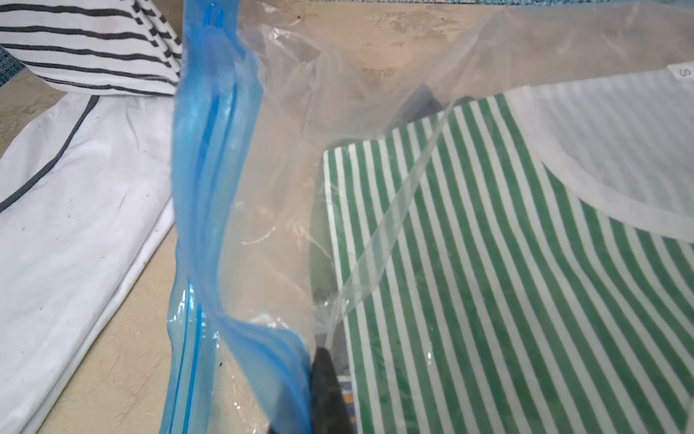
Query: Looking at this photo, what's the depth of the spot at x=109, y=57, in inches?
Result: Around 10.7 inches.
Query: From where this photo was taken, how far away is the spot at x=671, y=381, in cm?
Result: Somewhere near 16.5 centimeters.
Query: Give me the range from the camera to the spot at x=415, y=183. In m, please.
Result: 0.220 meters.
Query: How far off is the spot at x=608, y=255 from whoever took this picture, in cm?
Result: Approximately 18.9 centimeters.
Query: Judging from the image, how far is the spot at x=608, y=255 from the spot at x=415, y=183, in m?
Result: Roughly 0.098 meters.
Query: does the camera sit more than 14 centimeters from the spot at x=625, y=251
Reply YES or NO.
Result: YES.
